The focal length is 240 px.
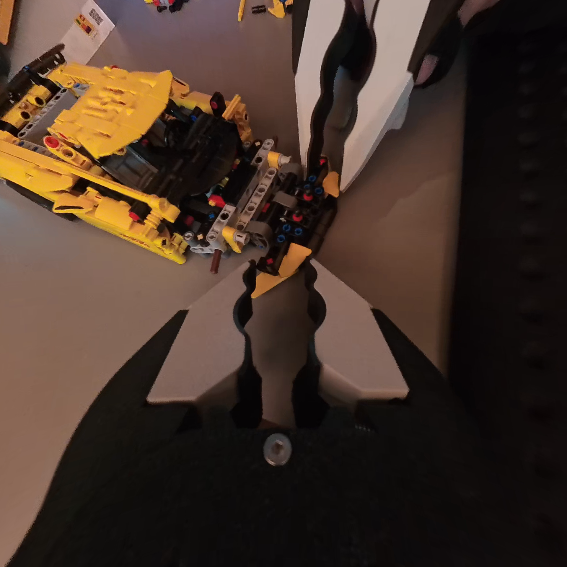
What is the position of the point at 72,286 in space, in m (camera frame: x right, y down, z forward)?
(-0.166, 0.002, 0.188)

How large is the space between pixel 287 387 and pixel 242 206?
4.58 inches

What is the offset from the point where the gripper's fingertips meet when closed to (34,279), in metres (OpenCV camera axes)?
(-0.204, 0.011, 0.043)

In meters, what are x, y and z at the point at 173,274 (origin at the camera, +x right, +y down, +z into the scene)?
(-0.082, -0.007, 0.178)

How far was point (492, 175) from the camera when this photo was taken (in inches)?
5.79

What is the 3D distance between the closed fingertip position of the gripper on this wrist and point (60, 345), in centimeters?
17.2

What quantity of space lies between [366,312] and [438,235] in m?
0.10

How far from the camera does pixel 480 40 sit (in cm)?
19.3

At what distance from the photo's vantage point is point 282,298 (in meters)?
0.16

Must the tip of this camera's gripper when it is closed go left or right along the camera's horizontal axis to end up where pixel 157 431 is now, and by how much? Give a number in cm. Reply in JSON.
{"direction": "left", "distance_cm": 3.0}

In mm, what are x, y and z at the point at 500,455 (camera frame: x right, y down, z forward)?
(93, 74, 102)

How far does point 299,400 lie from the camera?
0.449 ft

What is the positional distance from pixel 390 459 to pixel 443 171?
0.19 meters

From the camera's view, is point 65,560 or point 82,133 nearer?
point 65,560

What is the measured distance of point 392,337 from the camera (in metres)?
0.08

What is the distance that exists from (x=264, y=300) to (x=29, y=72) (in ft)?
0.84

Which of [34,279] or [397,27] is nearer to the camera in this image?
[397,27]

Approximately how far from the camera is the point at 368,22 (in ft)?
0.48

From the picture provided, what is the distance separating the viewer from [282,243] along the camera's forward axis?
145mm

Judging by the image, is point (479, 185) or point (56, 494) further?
point (479, 185)

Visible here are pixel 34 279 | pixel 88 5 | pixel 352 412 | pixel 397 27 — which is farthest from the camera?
pixel 88 5

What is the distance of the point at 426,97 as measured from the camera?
7.74 inches

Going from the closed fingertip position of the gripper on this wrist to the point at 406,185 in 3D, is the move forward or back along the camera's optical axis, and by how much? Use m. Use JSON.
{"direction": "forward", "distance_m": 0.020}

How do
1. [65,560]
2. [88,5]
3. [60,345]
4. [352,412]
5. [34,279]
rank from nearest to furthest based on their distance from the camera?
[65,560], [352,412], [60,345], [34,279], [88,5]

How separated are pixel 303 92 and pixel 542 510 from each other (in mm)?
234

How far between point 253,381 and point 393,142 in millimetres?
204

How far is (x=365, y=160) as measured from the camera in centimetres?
14.6
